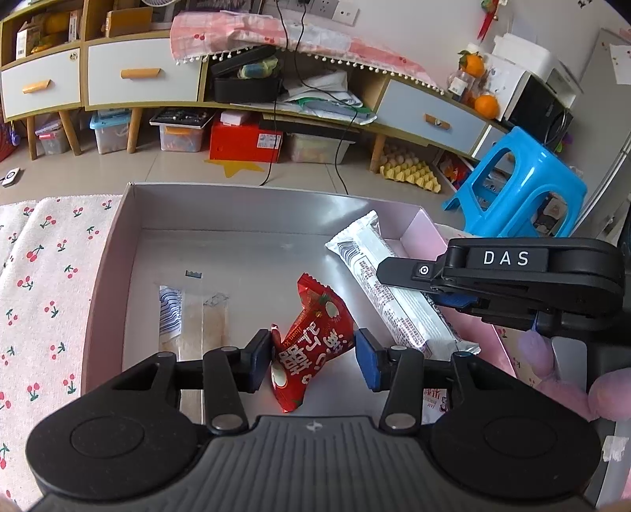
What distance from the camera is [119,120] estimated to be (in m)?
0.683

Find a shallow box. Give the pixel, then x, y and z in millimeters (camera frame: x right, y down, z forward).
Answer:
(237, 252), at (-56, -11, 213)

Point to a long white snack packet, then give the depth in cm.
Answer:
(398, 311), 17.2 cm

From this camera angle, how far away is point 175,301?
0.465ft

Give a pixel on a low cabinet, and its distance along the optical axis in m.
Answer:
(142, 75), 0.565 m

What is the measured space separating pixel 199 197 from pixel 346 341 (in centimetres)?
13.8

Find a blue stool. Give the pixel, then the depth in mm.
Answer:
(521, 185), 653 mm

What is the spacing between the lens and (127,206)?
160 millimetres

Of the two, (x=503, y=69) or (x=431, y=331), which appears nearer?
(x=431, y=331)

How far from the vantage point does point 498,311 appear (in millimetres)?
155

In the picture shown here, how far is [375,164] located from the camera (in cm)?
102.0

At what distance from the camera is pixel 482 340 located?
0.619 feet

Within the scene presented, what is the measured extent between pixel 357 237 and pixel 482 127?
1.051m

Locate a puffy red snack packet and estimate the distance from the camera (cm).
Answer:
[316,335], 13.9 cm

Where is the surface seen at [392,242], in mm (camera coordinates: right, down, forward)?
(77, -24, 275)

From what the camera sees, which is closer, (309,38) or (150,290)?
(150,290)

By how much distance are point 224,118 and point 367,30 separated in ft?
2.066

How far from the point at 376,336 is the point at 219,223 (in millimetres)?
142

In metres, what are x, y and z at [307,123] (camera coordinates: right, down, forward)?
(-0.016, -0.440, 0.817)

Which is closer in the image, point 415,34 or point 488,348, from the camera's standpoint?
point 488,348

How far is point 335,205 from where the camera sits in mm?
233

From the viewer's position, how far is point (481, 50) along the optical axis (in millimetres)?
809
